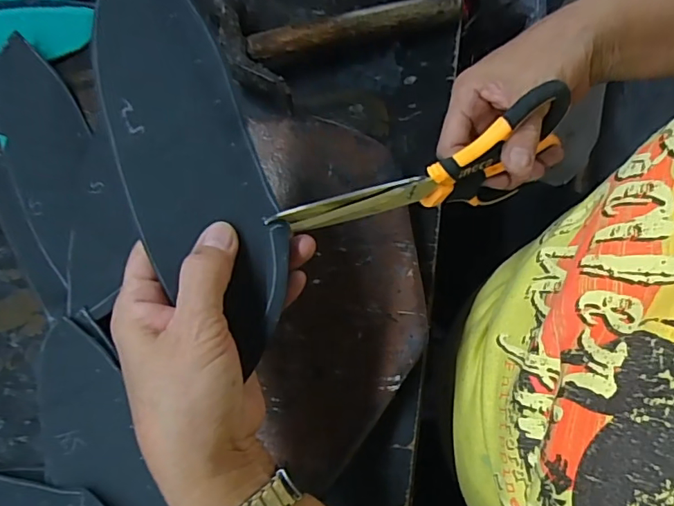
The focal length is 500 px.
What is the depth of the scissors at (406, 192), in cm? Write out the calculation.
Opposite edges: (292, 233), (571, 98)
Real span across the line of sight ≈ 17.9 cm
Apparent span = sqrt((571 - 292)^2 + (233 - 98)^2) = 310 px
Distance = focal length * real span / apparent span = 500 * 17.9 / 310 = 28.9 cm
